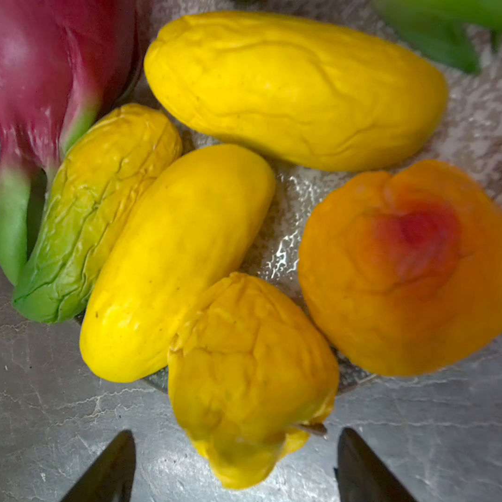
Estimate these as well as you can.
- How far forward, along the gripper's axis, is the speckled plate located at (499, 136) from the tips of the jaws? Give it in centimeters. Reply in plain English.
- In the pointing direction, the distance still to close between the jaws and the speckled plate located at (499, 136) is 7.2 centimeters.
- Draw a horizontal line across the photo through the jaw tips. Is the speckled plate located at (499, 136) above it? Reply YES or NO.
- YES.
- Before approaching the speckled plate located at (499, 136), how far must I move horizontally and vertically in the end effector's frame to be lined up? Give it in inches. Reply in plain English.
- The in-plane displacement from the gripper axis to the speckled plate located at (499, 136) amounts to 4.2 inches right and 3.1 inches up.
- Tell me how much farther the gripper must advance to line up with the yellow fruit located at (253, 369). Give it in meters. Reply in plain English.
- Along the tool axis, the yellow fruit located at (253, 369) sits beyond the tool tip by 0.011 meters.
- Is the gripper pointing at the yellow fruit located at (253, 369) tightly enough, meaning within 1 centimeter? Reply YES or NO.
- NO
